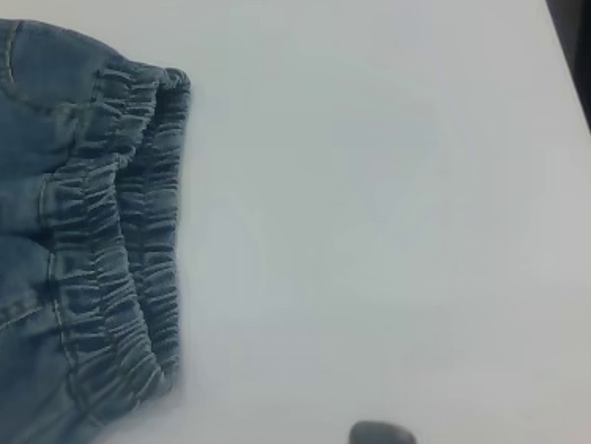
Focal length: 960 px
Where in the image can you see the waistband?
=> (122, 255)
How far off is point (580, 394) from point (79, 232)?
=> distance from point (79, 232) to point (580, 394) is roughly 0.256 meters
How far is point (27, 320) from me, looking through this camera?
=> The camera sees point (27, 320) at a depth of 0.465 meters.
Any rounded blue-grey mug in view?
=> No.
